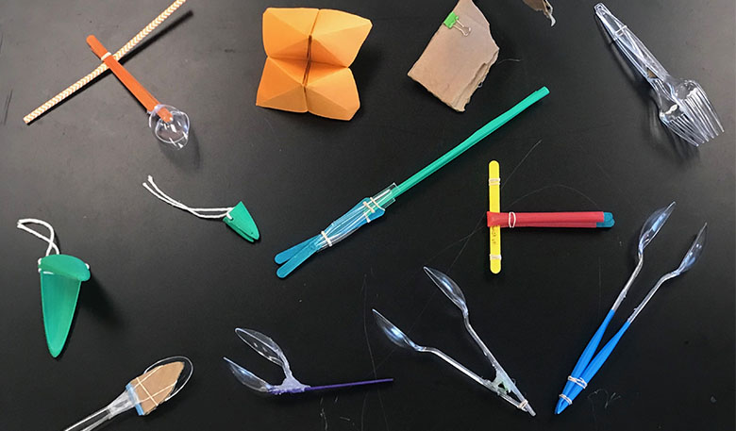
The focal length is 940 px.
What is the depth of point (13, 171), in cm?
97.1
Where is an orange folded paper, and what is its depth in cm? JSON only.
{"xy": [310, 60], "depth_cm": 96.1}
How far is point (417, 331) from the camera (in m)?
0.949
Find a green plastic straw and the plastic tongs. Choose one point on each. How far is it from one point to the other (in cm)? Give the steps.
Green plastic straw: pixel (470, 141), depth ~ 96.4 cm
Plastic tongs: pixel (279, 360), depth ~ 93.1 cm
Gap in the image plane ~ 29.2 cm
Depth gap = 96.4 - 93.1 = 3.3 cm
Total distance = sqrt(gap in the image plane**2 + depth gap**2) = sqrt(29.2**2 + 3.3**2) = 29.4 cm
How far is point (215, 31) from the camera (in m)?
0.994
